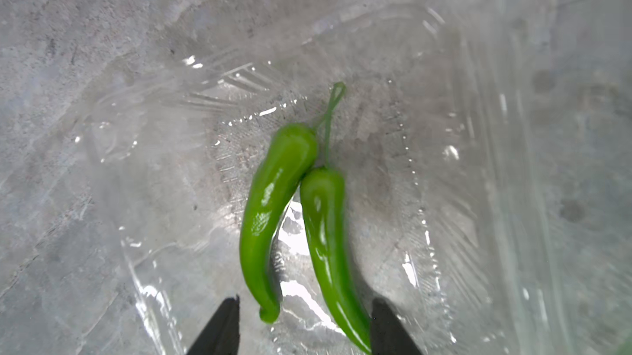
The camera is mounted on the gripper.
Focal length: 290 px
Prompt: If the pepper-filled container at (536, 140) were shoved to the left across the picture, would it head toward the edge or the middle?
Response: the middle

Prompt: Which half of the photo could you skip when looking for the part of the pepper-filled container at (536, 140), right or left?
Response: left

